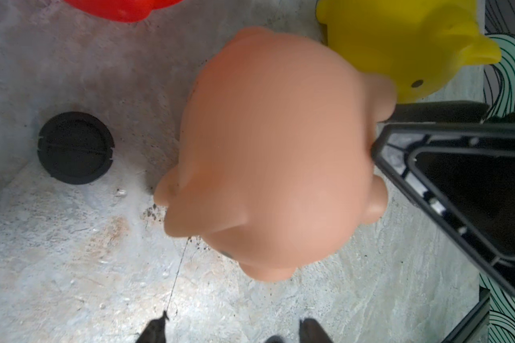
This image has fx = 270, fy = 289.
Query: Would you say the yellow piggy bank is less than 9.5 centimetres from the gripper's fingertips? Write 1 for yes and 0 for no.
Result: 0
